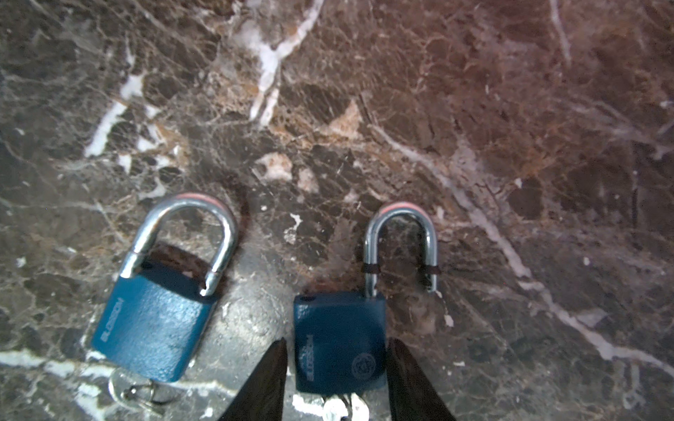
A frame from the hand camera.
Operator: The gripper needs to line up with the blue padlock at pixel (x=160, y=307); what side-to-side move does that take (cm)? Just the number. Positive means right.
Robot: -6.5
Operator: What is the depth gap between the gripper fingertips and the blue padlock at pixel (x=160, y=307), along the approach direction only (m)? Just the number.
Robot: 0.005
